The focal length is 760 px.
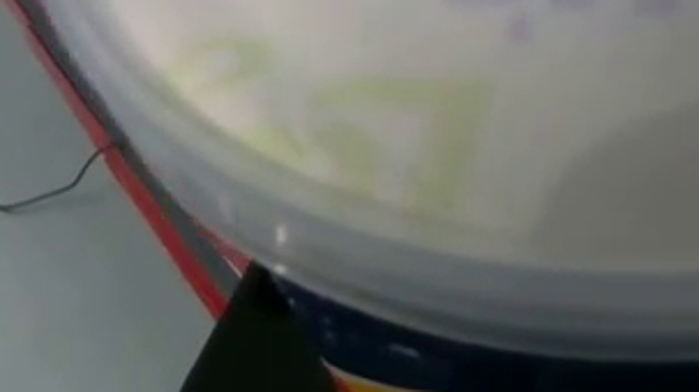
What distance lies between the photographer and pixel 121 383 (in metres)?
1.248

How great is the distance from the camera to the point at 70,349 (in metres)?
1.292

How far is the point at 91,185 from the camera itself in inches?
56.05

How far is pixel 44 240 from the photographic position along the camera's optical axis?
1.392 meters

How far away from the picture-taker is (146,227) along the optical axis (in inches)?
53.54

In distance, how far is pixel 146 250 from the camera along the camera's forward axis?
1.344 m

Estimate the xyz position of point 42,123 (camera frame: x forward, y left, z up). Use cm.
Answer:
(150.8, 56.8, 14.1)

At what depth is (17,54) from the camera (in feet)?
5.248

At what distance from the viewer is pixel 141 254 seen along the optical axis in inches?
52.79

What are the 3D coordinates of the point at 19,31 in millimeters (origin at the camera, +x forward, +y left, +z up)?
(1627, 667, 342)

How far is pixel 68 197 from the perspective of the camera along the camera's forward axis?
4.671 feet
